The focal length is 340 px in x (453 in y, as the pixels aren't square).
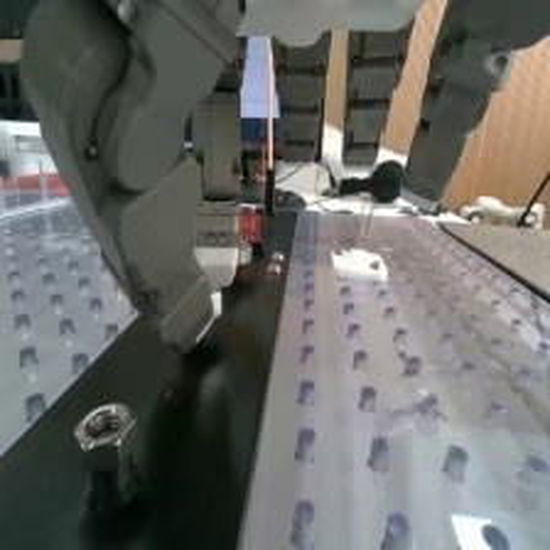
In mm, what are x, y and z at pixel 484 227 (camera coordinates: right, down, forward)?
(278, -47, 450)

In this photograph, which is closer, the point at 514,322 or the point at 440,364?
the point at 440,364

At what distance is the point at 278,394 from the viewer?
0.13 metres

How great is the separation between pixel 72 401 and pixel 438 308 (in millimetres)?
195

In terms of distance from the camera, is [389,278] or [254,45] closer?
[389,278]

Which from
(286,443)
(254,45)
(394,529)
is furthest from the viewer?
(254,45)

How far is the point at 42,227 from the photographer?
0.33 meters

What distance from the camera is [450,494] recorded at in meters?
0.10

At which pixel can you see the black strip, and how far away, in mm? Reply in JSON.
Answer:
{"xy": [222, 455], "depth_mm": 99}

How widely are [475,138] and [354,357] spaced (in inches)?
113.42

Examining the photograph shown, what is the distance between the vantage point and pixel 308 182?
1220 millimetres

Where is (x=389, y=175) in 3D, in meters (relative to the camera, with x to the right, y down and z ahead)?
(0.333, -0.223, 1.012)

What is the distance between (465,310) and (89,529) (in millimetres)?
210

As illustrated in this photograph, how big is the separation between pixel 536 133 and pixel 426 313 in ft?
10.00

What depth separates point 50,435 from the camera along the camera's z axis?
0.330 ft

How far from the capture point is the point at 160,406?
0.12 metres

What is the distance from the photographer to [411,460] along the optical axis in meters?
0.11

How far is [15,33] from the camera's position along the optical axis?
1.24m
